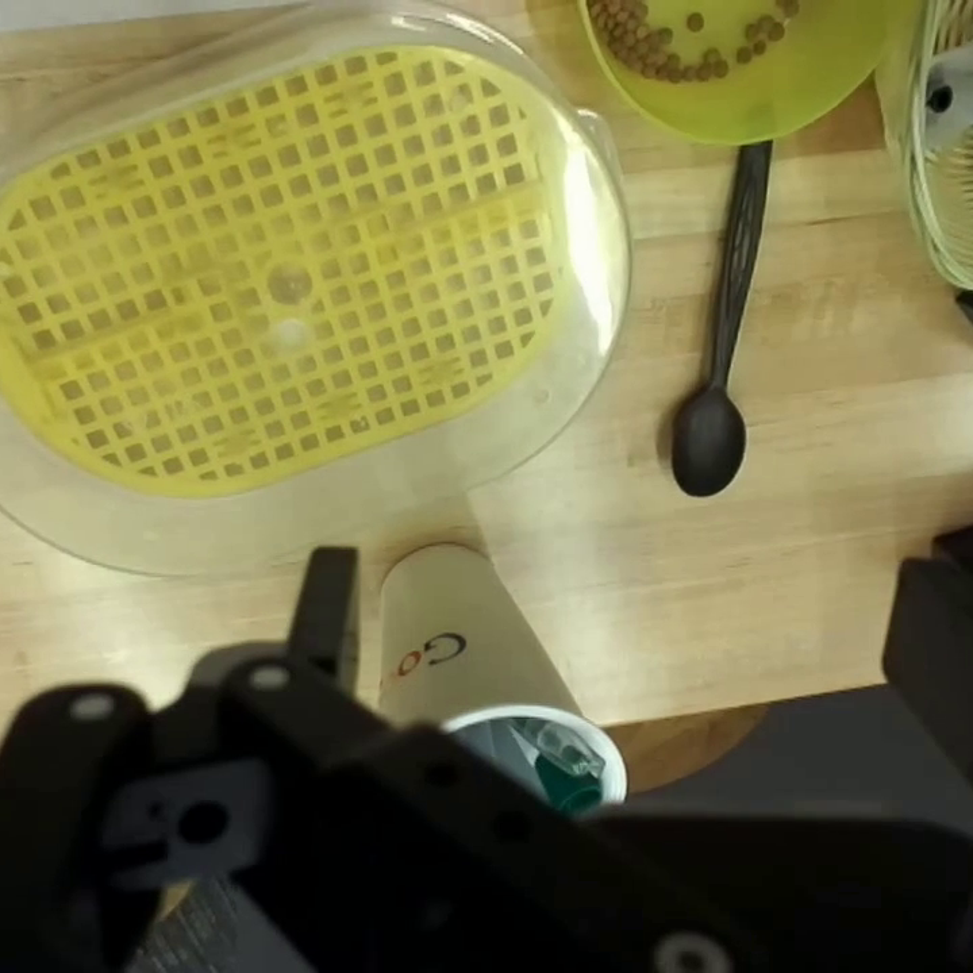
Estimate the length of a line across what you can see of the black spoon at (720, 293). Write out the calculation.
Physical size ~ 13.6 cm
Endpoints: (702, 496), (731, 179)
Size in the image = sqrt((731 - 702)**2 + (496 - 179)**2) = 318 px
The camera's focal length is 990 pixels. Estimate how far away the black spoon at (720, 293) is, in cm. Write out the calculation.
Distance = focal length * physical size / size in the image = 990 * 13.6 / 318 = 42.3 cm
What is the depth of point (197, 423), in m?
0.393
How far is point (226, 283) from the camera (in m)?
0.370
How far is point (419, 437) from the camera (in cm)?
41.5
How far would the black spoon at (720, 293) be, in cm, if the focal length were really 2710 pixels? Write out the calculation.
Distance = focal length * physical size / size in the image = 2710 * 13.6 / 318 = 115.9 cm
